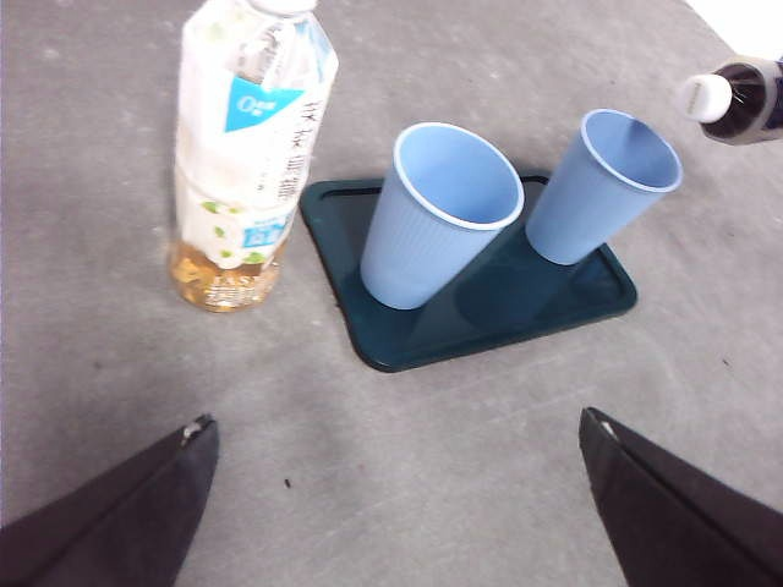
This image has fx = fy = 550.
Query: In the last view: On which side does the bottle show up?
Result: left
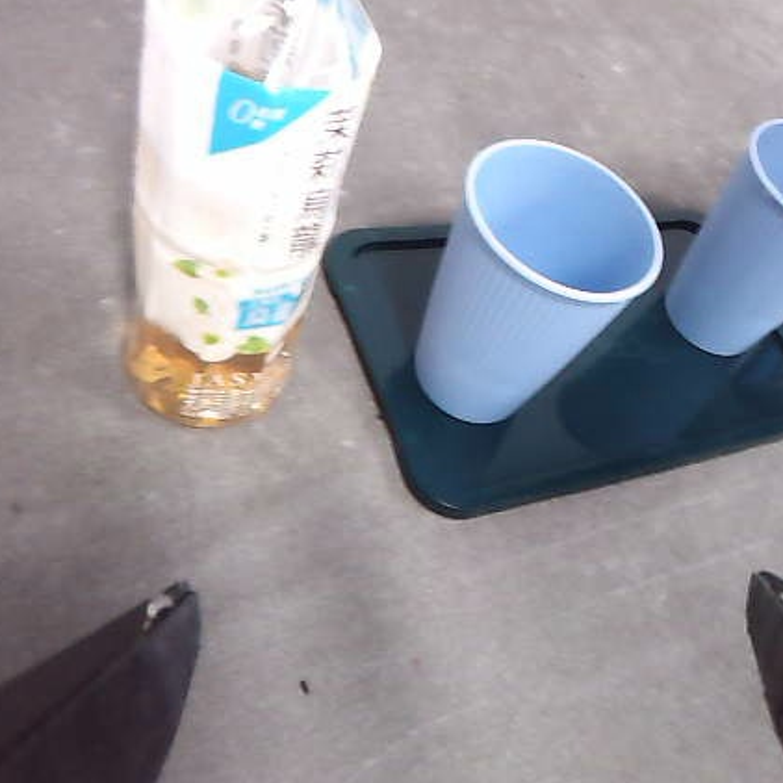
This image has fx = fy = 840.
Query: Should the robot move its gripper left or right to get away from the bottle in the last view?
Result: right
